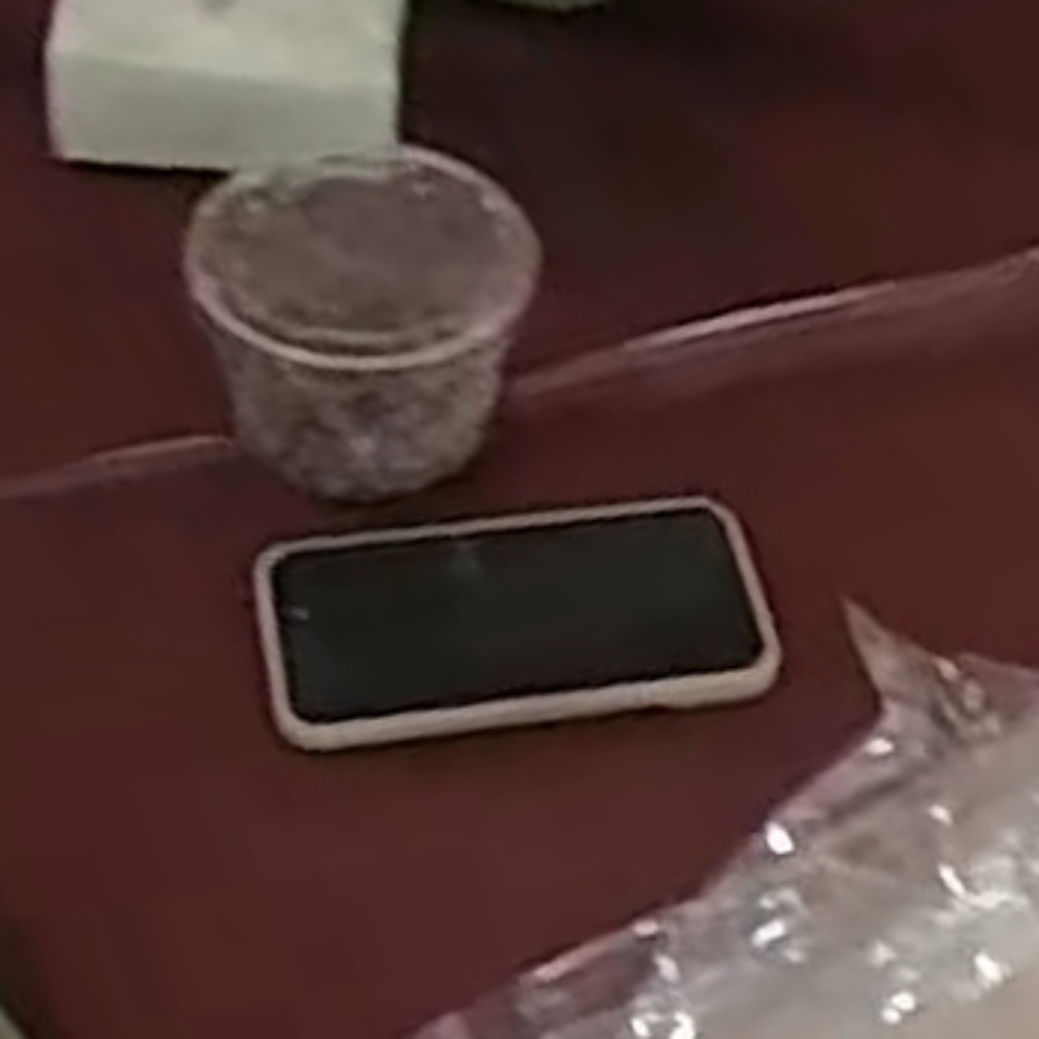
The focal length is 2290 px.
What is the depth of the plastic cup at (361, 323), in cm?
80.1
